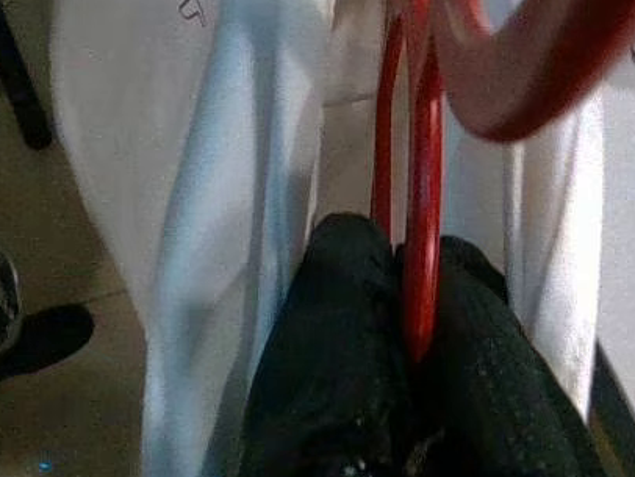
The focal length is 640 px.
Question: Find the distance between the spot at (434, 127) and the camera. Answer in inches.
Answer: 2.9 inches

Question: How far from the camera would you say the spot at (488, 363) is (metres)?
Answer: 0.063 metres

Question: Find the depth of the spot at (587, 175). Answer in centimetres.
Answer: 8.9 centimetres

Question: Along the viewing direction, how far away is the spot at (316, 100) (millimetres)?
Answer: 91 millimetres

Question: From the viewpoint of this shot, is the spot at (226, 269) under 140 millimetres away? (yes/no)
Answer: yes

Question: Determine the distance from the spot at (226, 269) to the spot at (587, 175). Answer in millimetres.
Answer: 53 millimetres

